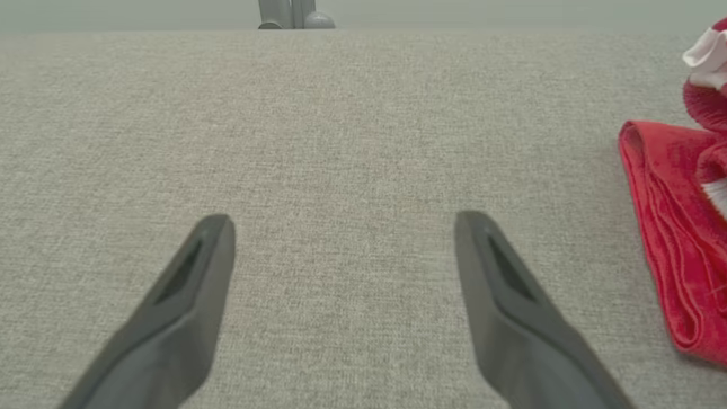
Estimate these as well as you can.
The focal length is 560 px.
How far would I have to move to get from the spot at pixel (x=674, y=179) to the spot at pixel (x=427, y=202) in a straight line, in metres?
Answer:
0.094
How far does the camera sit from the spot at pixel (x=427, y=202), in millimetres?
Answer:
231
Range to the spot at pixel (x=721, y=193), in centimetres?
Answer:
20.2
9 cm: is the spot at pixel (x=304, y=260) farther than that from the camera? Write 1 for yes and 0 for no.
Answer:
1
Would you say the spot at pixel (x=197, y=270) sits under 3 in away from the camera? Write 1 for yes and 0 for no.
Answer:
0
